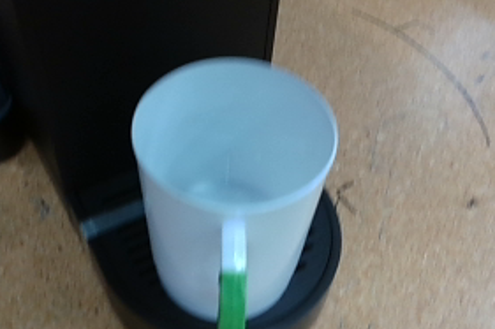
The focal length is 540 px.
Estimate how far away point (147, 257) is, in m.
0.25
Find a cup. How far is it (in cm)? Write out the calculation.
Location: (235, 138)
Opposite edges: (176, 301), (260, 62)
Apparent size = sqrt((260 - 176)^2 + (301 - 62)^2) = 253 px
Physical size: about 10.6 cm
Depth = focal length * physical size / apparent size = 540 * 10.6 / 253 = 22.6 cm
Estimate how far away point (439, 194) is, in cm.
31.8
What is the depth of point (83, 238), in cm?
25.9
